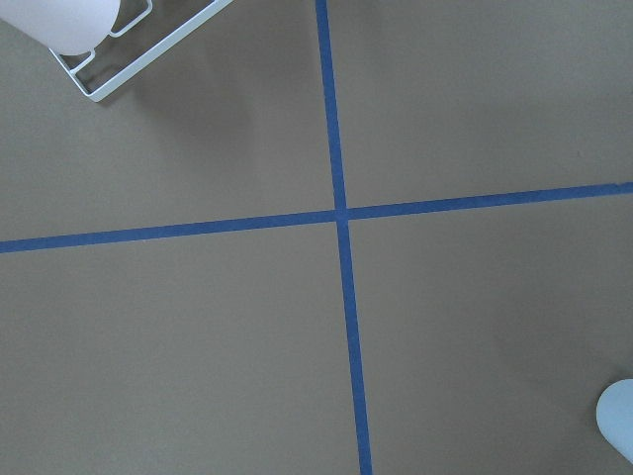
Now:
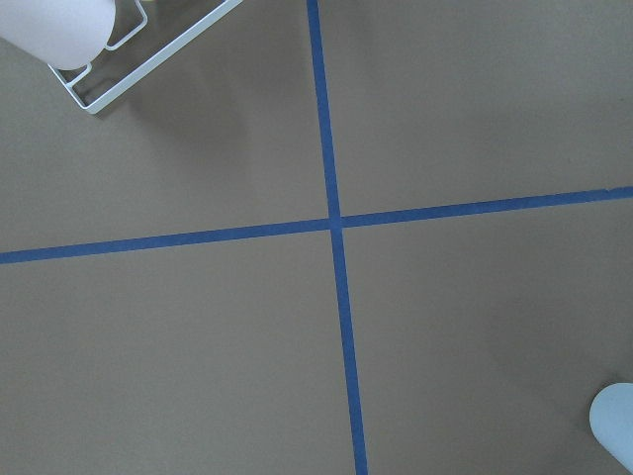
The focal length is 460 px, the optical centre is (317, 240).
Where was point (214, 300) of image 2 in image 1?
[217, 291]
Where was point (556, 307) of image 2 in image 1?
[564, 302]
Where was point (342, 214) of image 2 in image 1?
[348, 205]
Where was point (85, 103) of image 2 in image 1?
[88, 90]
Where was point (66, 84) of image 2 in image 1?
[69, 71]
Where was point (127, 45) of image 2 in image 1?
[131, 31]
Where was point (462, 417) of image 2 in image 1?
[467, 412]
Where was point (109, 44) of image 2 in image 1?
[113, 30]
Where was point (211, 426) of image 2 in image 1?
[213, 418]
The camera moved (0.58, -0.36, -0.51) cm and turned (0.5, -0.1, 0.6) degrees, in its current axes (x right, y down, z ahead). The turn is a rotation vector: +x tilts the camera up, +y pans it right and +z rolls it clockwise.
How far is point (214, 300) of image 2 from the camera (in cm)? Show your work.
In image 1: (217, 291)
Lens distortion: small
Without the rotation = (217, 291) rotated by (-0.5, 0.1, -0.6) degrees = (218, 296)
Disparity in x = 218 - 214 = 4 px, too small to triangulate
Estimated depth: about 40.0 cm
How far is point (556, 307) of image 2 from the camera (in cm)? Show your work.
In image 1: (564, 302)
Lens distortion: small
Without the rotation = (564, 302) rotated by (-0.5, 0.1, -0.6) degrees = (566, 304)
Disparity in x = 566 - 556 = 10 px
Pixels from centre = 566 - 317 = 249 px
Depth = (focal length * move right - pixels from centre * move ahead) / disparity = (460 * 0.58 - 249 * (-0.51)) / 10 = (266.8 - (-126.99)) / 10 = 393.79 / 10 = 39.4 cm
